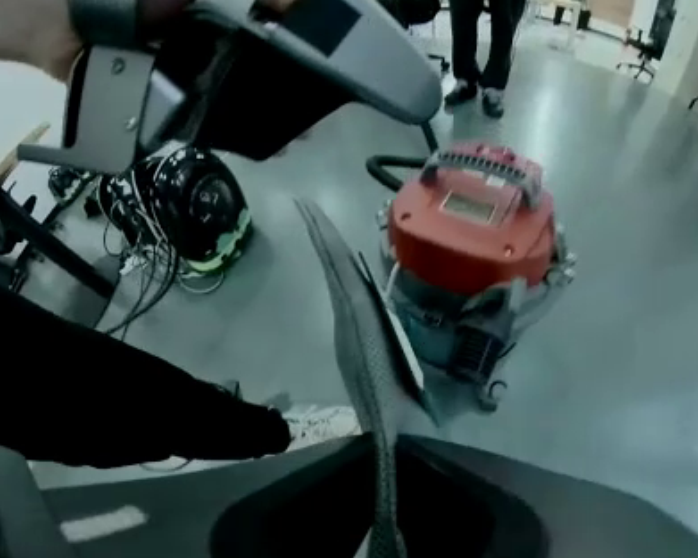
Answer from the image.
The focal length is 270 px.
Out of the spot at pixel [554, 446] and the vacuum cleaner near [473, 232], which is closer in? The vacuum cleaner near [473, 232], by the look of it.
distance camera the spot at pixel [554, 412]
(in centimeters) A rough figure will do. That's 44 centimeters.
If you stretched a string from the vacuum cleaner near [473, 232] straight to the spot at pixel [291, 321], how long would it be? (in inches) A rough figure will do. Around 21 inches, point to point.
